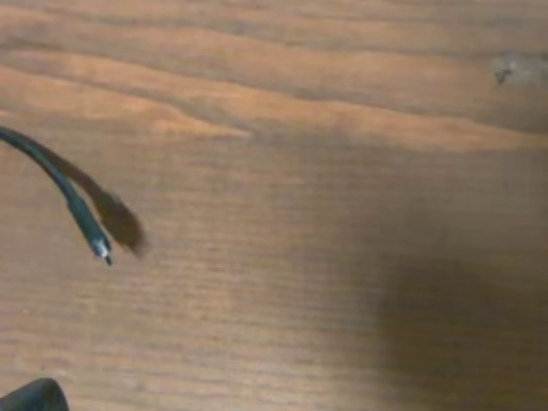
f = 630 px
**Question:** Give me the range from the camera to pixel (x=95, y=20). Roughly is fine. Reply in plain English.
**Answer:** In this image, the depth of pixel (x=95, y=20) is roughly 12 inches.

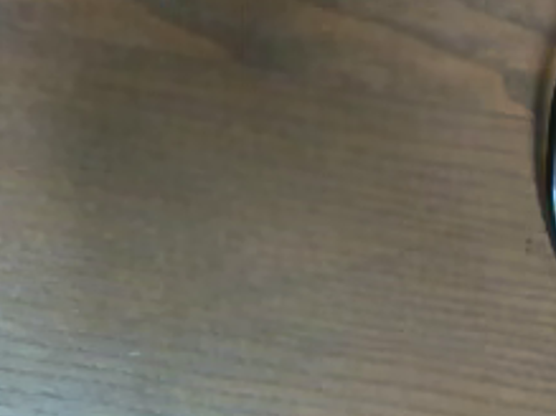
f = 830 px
**Question:** Give me the range from the camera to pixel (x=44, y=130). Roughly is fine. Reply in plain English.
**Answer:** In this image, the depth of pixel (x=44, y=130) is roughly 9 inches.

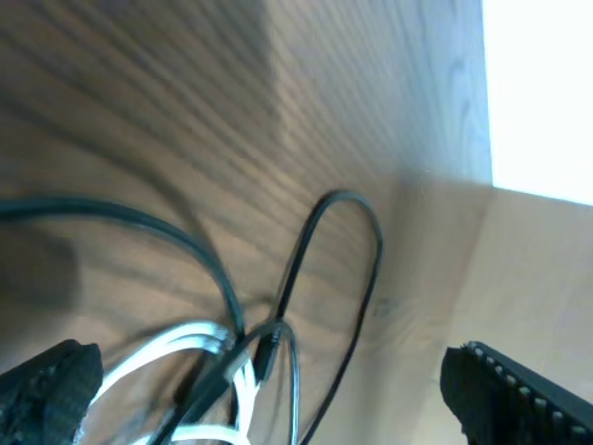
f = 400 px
**Question:** Give me the range from the camera to pixel (x=59, y=355). Roughly is fine. Reply in plain English.
**Answer:** In this image, the depth of pixel (x=59, y=355) is roughly 3 inches.

